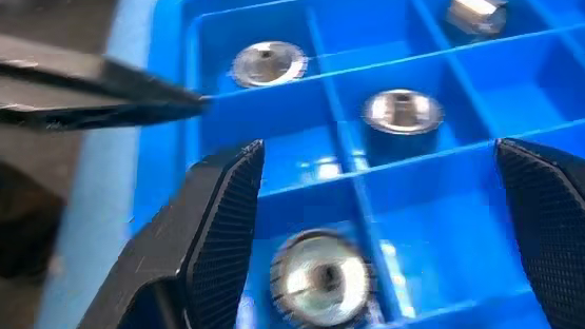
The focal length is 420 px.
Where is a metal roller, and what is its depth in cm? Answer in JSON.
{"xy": [320, 283], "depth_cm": 14.2}
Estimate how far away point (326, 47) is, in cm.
22.4
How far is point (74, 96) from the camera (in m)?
0.102
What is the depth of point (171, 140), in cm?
14.6
